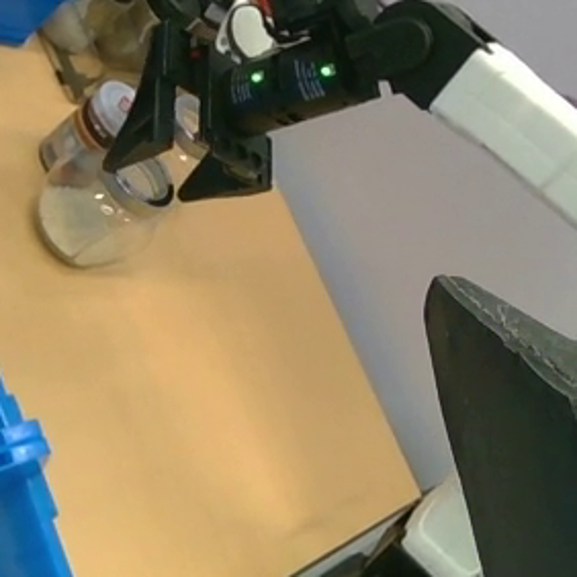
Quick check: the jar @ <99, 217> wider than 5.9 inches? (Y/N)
N
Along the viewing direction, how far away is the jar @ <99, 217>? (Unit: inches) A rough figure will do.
Approximately 26 inches
